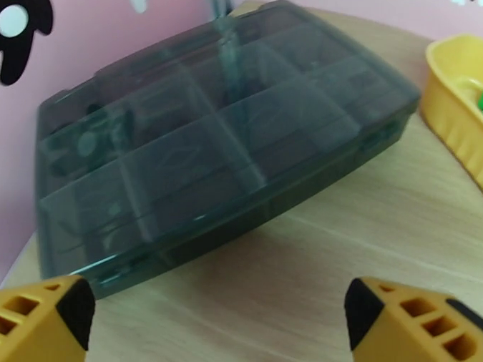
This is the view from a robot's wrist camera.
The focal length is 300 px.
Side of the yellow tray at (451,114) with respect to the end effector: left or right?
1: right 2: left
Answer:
1
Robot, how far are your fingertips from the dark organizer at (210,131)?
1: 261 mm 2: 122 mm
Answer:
2
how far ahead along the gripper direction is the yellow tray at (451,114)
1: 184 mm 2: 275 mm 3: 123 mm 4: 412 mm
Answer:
3
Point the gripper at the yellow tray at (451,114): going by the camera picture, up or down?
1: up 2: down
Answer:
1
